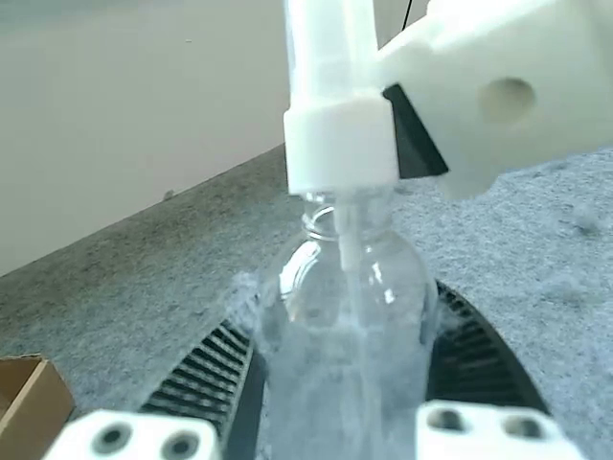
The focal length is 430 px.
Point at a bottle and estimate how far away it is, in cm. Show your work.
Pixel: (350, 328)
Endpoints: (262, 323), (436, 323)
Span in pixels = 436 - 262 = 174 px
Real span: about 4.1 cm
Depth = focal length * real span / span in pixels = 430 * 4.1 / 174 = 10.1 cm
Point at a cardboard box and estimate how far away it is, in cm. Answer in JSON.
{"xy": [36, 402], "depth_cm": 24.4}
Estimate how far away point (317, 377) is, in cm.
9.6
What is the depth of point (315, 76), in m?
0.092
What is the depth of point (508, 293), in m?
0.295
